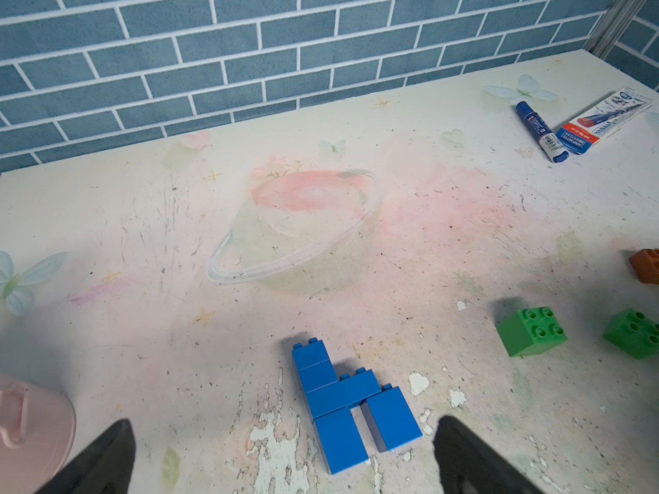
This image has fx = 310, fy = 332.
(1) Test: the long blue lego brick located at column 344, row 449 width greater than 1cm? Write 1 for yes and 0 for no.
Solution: 1
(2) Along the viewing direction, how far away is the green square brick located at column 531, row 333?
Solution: 27.8cm
